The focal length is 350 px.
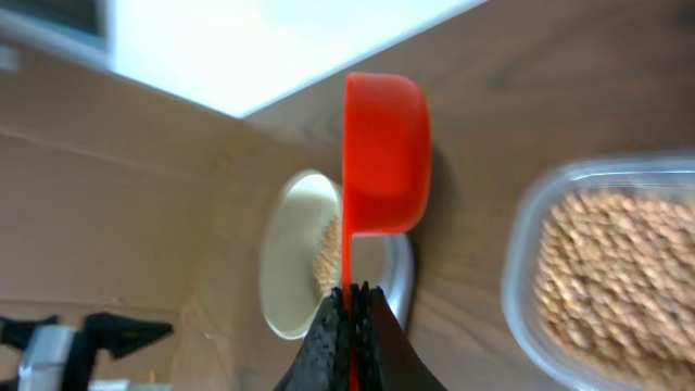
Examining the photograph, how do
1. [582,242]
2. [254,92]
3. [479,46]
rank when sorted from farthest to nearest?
[254,92]
[479,46]
[582,242]

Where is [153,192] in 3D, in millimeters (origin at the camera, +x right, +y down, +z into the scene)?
(-536, -2, 986)

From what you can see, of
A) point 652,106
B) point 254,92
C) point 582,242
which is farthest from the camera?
point 254,92

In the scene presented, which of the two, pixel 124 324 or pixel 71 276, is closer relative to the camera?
pixel 124 324

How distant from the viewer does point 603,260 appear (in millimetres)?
189

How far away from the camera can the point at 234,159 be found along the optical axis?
1015 millimetres

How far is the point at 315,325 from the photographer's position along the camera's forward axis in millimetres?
81

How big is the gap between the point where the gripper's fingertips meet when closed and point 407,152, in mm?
52

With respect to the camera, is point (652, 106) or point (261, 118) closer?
point (652, 106)

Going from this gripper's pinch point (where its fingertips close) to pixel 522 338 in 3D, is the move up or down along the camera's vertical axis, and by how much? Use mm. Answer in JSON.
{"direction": "down", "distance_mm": 45}

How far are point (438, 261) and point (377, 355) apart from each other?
0.965 feet

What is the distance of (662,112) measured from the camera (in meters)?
0.23

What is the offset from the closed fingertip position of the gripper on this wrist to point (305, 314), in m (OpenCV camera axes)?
(-0.043, 0.099, 0.297)

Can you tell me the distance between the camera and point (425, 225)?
366mm

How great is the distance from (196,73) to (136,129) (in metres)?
0.29

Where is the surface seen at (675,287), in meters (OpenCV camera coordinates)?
(0.156, 0.044, 0.164)

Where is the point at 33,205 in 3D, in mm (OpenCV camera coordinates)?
(-757, 30, 849)

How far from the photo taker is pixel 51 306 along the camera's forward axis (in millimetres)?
876

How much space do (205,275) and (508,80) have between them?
2.932 feet

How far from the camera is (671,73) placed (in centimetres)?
22.8

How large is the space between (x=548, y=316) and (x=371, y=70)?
423 mm

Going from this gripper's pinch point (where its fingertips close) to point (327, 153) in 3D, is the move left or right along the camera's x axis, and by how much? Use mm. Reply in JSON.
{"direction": "left", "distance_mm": 27}

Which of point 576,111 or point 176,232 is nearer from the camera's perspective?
point 576,111

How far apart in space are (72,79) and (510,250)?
106.6 cm

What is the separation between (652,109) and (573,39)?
90mm

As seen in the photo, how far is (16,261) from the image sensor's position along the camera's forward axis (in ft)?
2.75

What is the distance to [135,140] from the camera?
95.6 centimetres
